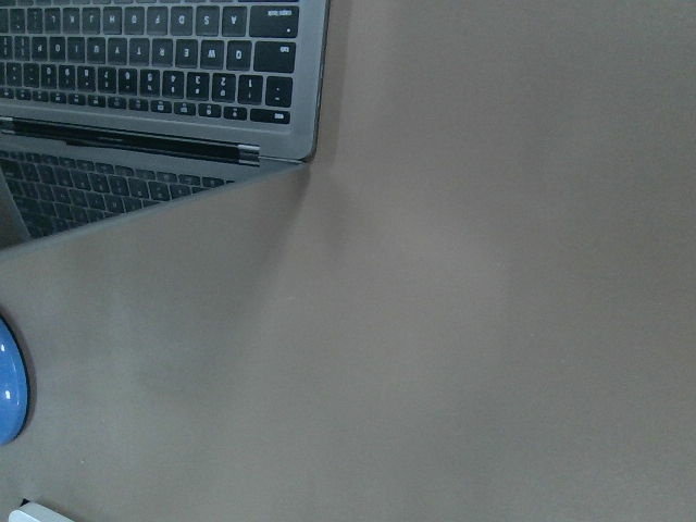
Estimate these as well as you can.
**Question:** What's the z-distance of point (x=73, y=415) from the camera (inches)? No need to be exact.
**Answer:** Around 16in

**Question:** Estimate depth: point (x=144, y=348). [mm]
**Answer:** Around 369mm

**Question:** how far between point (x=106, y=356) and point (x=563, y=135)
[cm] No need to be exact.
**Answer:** Around 35cm

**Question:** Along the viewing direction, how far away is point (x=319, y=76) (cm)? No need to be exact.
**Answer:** Around 27cm

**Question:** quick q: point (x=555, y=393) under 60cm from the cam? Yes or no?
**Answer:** Yes

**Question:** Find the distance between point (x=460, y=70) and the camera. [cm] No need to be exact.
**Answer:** Around 25cm

